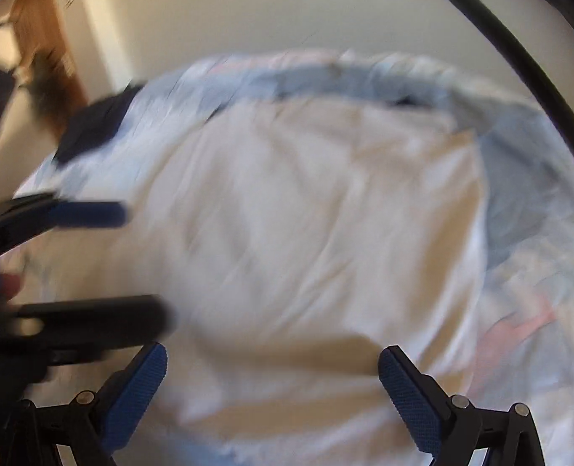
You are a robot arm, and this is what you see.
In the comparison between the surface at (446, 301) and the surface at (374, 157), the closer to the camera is the surface at (446, 301).
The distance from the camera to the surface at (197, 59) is 75.7 centimeters.
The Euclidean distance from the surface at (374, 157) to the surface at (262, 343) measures 16.4 centimeters.
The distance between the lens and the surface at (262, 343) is 12.6 centimeters.
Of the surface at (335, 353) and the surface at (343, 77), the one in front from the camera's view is the surface at (335, 353).
